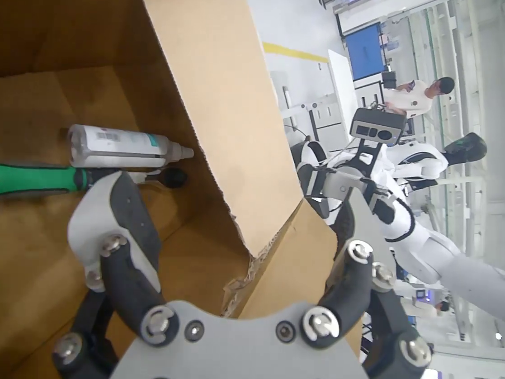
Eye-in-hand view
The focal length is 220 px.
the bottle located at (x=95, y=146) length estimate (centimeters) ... 12
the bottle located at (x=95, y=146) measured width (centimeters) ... 4
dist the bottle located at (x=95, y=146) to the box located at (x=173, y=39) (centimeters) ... 12
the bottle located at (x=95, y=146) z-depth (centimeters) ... 19
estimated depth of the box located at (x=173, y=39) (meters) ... 0.15
